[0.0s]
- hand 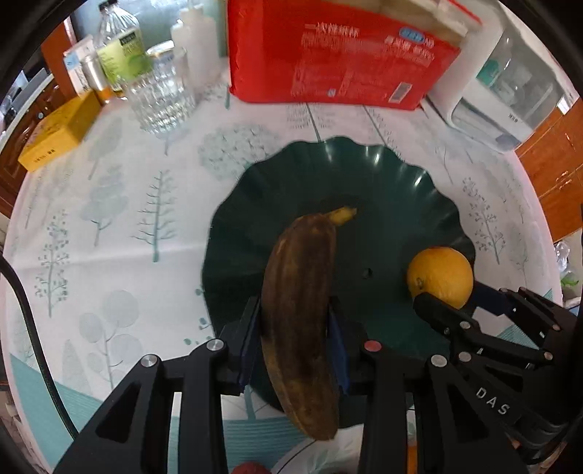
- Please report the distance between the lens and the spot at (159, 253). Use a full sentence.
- The distance between the camera and the spot at (159, 253) comes out to 16.6 centimetres.
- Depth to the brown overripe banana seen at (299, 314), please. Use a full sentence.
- The brown overripe banana seen at (299, 314) appears at a camera distance of 9.7 centimetres.
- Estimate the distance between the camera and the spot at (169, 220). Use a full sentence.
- Measured from the camera, the spot at (169, 220) is 17.6 centimetres away.
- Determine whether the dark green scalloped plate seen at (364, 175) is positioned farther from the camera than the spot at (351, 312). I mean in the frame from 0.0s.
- yes
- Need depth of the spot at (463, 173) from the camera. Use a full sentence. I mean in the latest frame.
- The range from the camera to the spot at (463, 173) is 24.1 centimetres.
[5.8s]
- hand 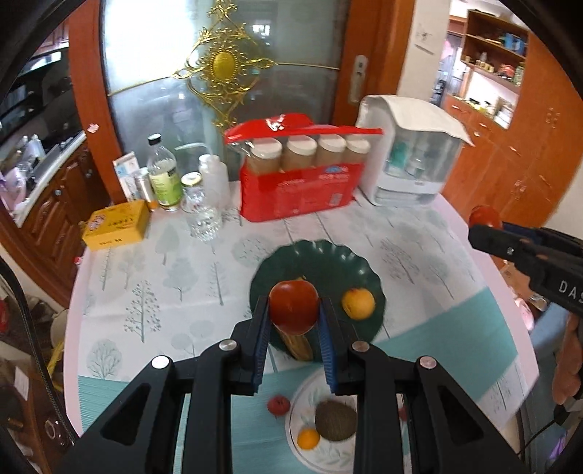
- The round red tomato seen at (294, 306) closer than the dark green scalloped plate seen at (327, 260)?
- yes
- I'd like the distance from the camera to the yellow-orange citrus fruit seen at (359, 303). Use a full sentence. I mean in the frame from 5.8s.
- In camera coordinates, the yellow-orange citrus fruit seen at (359, 303) has a depth of 34.7 centimetres.
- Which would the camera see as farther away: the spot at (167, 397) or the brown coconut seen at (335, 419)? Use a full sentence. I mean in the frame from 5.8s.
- Between the brown coconut seen at (335, 419) and the spot at (167, 397), the one that lies farther from the camera is the brown coconut seen at (335, 419).
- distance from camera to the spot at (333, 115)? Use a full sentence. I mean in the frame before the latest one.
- The spot at (333, 115) has a depth from the camera of 24.0 centimetres.
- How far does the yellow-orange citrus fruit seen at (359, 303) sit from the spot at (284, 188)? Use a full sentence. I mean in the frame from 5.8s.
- The straight-line distance between the spot at (284, 188) and the yellow-orange citrus fruit seen at (359, 303) is 25.9 centimetres.
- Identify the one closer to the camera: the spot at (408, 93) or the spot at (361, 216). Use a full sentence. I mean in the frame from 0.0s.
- Between the spot at (408, 93) and the spot at (361, 216), the one more in the foreground is the spot at (361, 216).
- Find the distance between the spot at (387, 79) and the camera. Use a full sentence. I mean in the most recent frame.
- The z-distance from the camera to the spot at (387, 79) is 45.8 centimetres.
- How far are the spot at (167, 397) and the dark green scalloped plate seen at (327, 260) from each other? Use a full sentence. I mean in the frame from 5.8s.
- A string stretched from the spot at (167, 397) to the dark green scalloped plate seen at (327, 260) would measure 40.8 centimetres.
